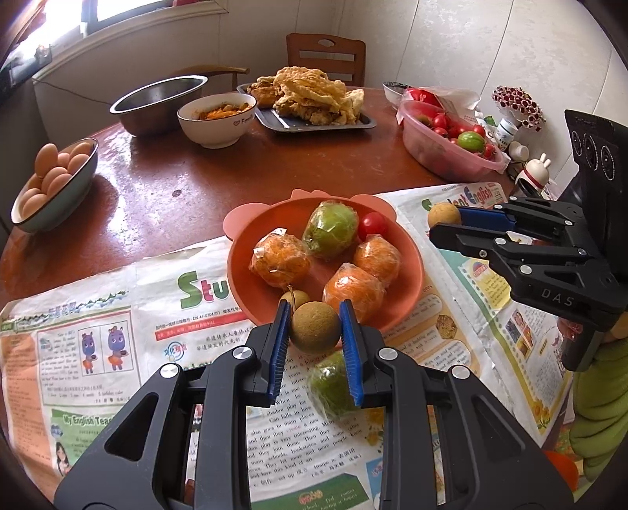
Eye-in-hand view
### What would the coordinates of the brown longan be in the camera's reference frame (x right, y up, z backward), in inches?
(0.0, -1.3, -4.1)

